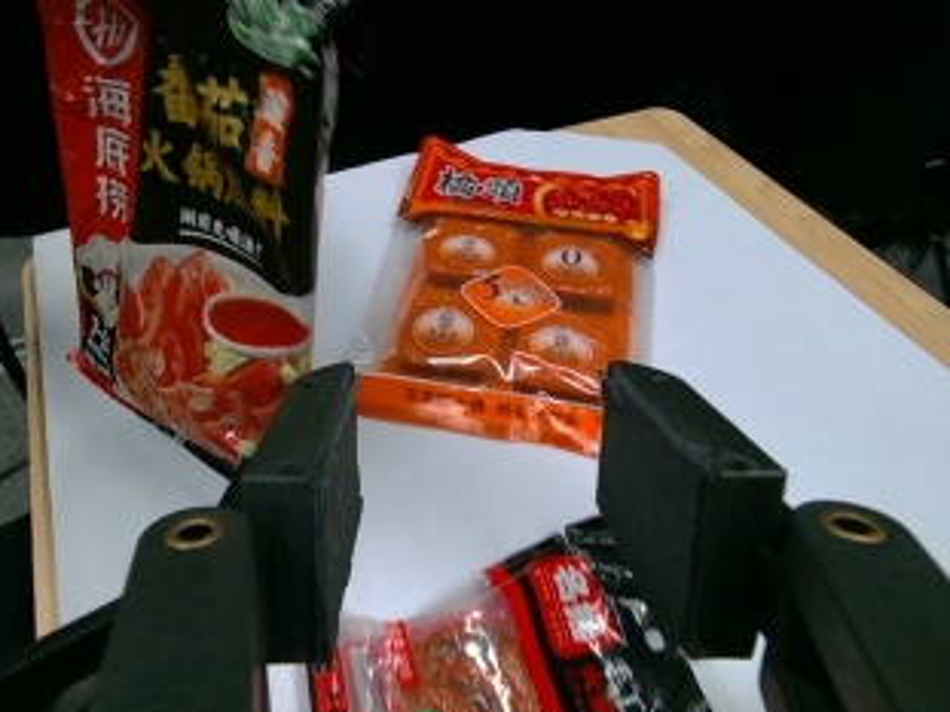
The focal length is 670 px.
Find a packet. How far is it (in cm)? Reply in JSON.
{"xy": [499, 328], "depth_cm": 38.9}
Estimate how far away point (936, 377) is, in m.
0.397
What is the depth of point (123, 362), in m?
0.303
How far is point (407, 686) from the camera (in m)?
0.259
